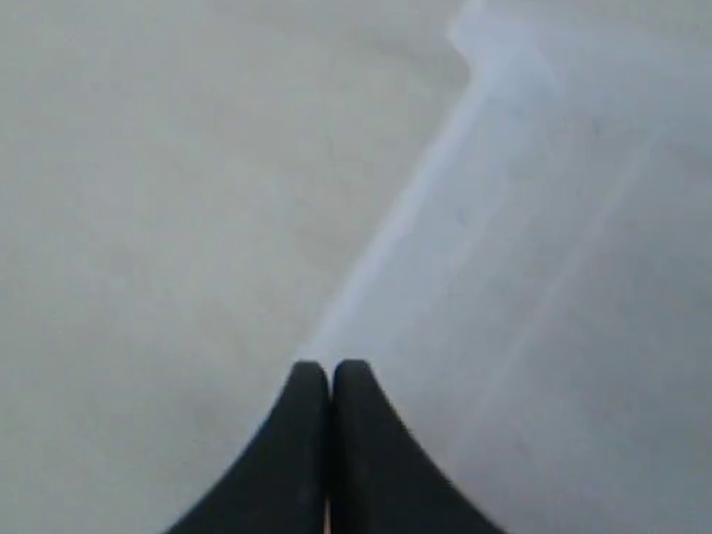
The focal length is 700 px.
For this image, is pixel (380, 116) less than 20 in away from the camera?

Yes

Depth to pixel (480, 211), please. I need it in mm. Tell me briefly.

Measured from the camera, pixel (480, 211) is 283 mm away.

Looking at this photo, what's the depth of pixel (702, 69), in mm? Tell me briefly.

Measured from the camera, pixel (702, 69) is 260 mm away.

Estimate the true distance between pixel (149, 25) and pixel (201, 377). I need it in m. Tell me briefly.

Pixel (149, 25) and pixel (201, 377) sit about 0.212 m from each other.

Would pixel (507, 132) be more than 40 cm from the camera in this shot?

No

